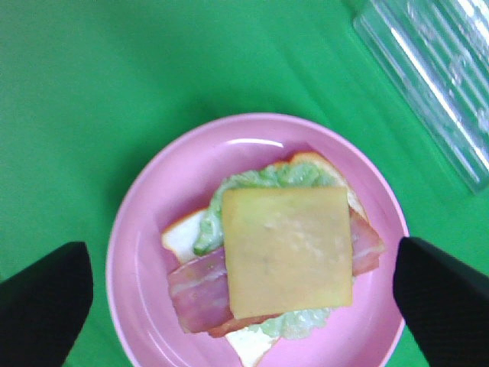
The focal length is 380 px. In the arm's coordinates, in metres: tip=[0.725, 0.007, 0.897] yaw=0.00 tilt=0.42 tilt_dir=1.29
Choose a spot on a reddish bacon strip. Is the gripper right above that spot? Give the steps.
Reddish bacon strip: pixel (199, 294)
Where the gripper would land: (213, 220)
Error right in the image ≈ -0.008 m
Error up in the image ≈ -0.046 m
Image right, in the arm's axes = (cos(yaw), sin(yaw)) = (cos(0.00), sin(0.00)) = (1.000, 0.000)
Image up, in the arm's axes = (-sin(yaw), cos(yaw)) = (0.000, 1.000)
Move = error right × image right + error up × image up = -0.008 × (1.000, 0.000) + (-0.046) × (0.000, 1.000) = (-0.008, -0.046) m
New position = tip + move = (0.725, 0.007) + (-0.008, -0.046) = (0.717, -0.039) m
Length of the move = √((-0.008)² + (-0.046)²) = 0.047 m
Lined up (within 0.02 m)? 0.047 ≥ 0.02, so no
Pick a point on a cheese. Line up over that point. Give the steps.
Cheese: pixel (287, 241)
Where the gripper would land: (213, 220)
Error right in the image ≈ 0.048 m
Error up in the image ≈ -0.011 m
Image right, in the arm's axes = (cos(yaw), sin(yaw)) = (cos(0.00), sin(0.00)) = (1.000, 0.000)
Image up, in the arm's axes = (-sin(yaw), cos(yaw)) = (0.000, 1.000)
Move = error right × image right + error up × image up = 0.048 × (1.000, 0.000) + (-0.011) × (0.000, 1.000) = (0.048, -0.011) m
New position = tip + move = (0.725, 0.007) + (0.048, -0.011) = (0.773, -0.004) m
Length of the move = √(0.048² + (-0.011)²) = 0.049 m
Already lined up (within 0.02 m)? 0.049 ≥ 0.02, so no
